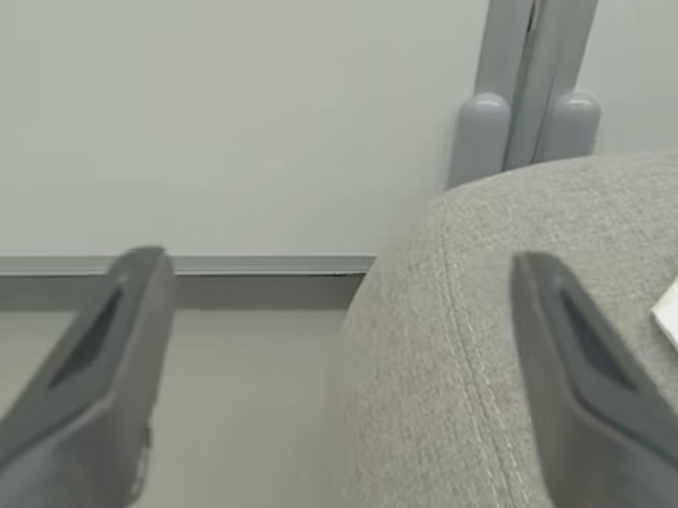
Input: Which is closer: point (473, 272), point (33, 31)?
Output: Point (473, 272).
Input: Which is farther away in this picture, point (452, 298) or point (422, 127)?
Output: The farther one is point (422, 127).
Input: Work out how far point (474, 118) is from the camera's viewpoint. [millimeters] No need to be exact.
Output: The depth is 658 mm.
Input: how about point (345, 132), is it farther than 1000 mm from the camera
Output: no
